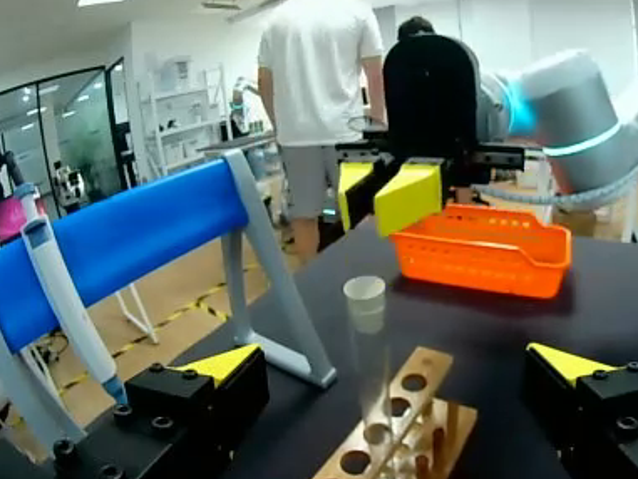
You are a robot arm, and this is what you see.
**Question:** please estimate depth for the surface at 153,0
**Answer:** 3.156m.

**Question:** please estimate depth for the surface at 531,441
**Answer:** 0.259m.

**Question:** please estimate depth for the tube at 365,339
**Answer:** 0.188m.

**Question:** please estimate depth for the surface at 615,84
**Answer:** 3.208m.

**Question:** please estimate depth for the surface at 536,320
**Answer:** 0.415m.

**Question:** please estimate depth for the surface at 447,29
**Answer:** 4.398m.

